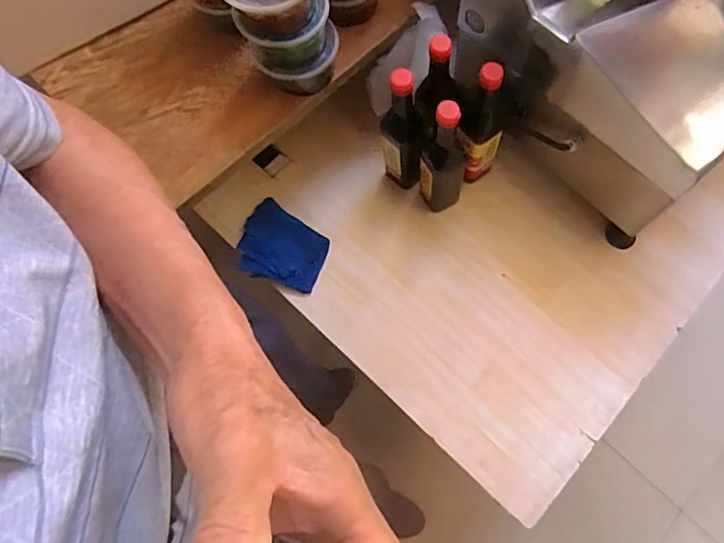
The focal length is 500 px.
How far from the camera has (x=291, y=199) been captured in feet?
2.90

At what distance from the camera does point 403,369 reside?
792mm

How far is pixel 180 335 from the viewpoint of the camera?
9.73 inches

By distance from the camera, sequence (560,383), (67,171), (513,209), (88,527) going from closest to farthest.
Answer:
(88,527) < (67,171) < (560,383) < (513,209)

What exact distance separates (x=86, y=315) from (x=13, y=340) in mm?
38

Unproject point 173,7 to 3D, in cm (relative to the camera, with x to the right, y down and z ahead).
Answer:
(-27.1, -39.0, 77.1)

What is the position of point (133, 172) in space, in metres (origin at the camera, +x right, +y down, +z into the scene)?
(-0.139, -0.063, 0.333)

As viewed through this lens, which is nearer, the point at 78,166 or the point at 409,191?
the point at 78,166

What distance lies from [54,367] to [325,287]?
587mm

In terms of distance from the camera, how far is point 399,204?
0.86 meters

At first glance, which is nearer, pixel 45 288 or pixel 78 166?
pixel 45 288

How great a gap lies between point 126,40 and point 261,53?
0.20 metres

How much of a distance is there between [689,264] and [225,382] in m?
0.82

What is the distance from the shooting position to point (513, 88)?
0.74 m

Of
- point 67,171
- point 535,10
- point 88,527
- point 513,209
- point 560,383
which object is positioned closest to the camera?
point 88,527

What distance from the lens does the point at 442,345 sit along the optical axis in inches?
31.35

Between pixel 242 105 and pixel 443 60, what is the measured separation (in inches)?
11.10

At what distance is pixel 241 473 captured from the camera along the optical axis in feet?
0.60

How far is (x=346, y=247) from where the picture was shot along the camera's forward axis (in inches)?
33.47

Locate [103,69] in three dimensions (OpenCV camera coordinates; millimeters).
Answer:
(-356, -288, 756)

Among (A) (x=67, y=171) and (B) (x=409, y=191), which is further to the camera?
(B) (x=409, y=191)

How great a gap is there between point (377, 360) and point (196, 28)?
563 mm

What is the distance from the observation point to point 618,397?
28.56 inches
